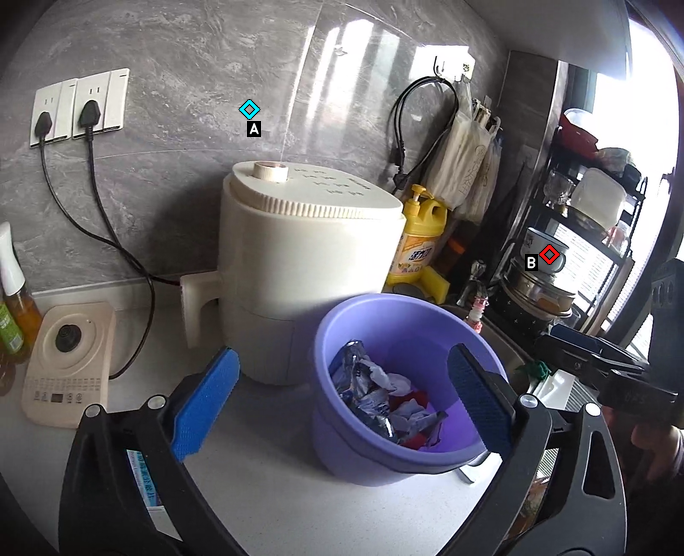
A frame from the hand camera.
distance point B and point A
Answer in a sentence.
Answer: The distance is about 72.2 centimeters.
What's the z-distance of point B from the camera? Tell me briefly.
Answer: 51.6 centimeters, roughly.
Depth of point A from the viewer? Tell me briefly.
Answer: Around 31.7 centimeters.
